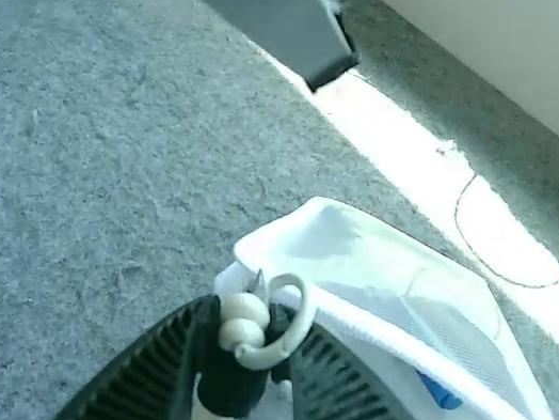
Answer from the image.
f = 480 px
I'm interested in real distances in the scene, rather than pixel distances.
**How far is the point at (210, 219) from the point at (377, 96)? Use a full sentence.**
Going straight from the point at (210, 219) to the point at (377, 96) covers 0.206m.

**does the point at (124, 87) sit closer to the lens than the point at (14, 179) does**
no

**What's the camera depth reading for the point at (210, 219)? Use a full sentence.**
In this image, the depth of the point at (210, 219) is roughly 0.307m.

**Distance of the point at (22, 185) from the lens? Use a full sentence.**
By my estimate, the point at (22, 185) is 0.288m from the camera.

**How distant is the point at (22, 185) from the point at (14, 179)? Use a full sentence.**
The distance from the point at (14, 179) to the point at (22, 185) is 0.007m.

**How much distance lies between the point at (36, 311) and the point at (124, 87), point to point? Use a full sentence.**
The 3D distance between the point at (36, 311) and the point at (124, 87) comes to 0.180m.

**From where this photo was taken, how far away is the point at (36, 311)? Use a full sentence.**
The camera sees the point at (36, 311) at a depth of 0.247m.

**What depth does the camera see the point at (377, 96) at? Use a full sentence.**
The distance from the camera to the point at (377, 96) is 0.427m.

